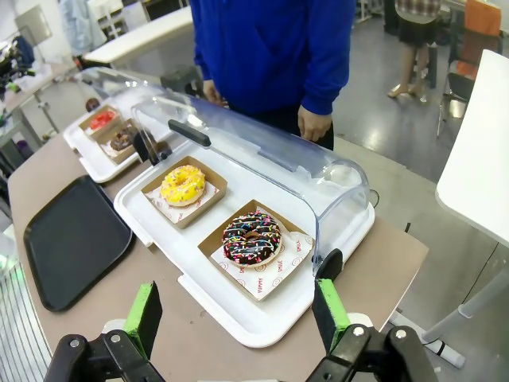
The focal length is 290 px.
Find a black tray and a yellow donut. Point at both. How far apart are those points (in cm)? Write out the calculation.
Black tray: at (76, 238), depth: about 55.5 cm
Yellow donut: at (183, 186), depth: about 54.2 cm
Difference across the image: about 28.5 cm
Depth difference = 55.5 - 54.2 = 1.3 cm
Straight-line distance = sqrt(difference across the image^2 + depth difference^2) = sqrt(28.5^2 + 1.3^2) = 28.5 cm
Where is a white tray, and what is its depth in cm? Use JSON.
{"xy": [257, 324], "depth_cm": 37.7}
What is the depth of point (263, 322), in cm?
37.8
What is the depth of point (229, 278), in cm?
43.1
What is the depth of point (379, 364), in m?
0.081
